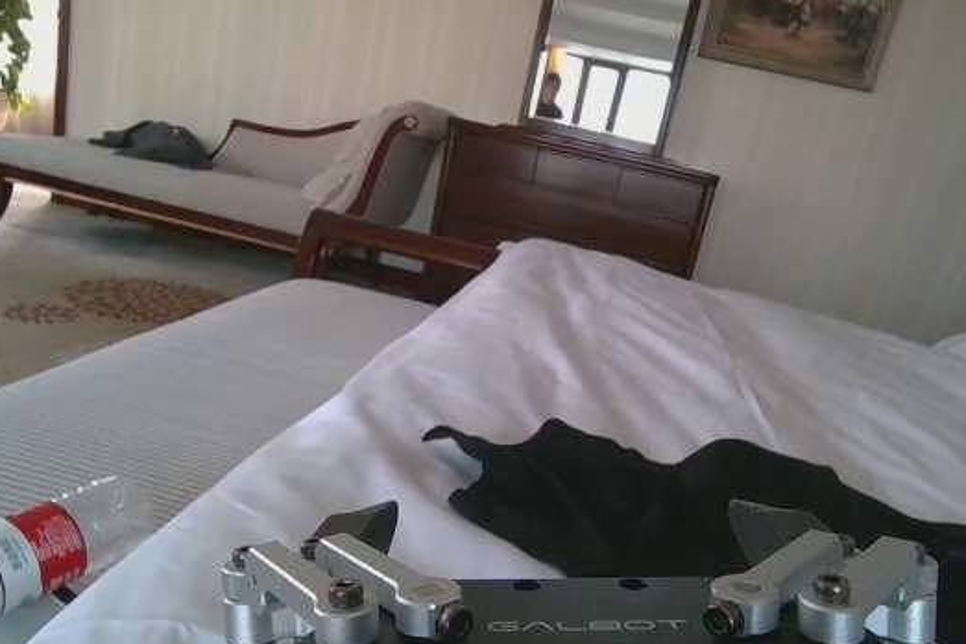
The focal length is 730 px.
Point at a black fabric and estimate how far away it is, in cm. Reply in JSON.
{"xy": [150, 141], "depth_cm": 337.6}
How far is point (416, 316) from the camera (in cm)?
152.9
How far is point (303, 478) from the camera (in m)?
0.421
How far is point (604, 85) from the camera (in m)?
3.405
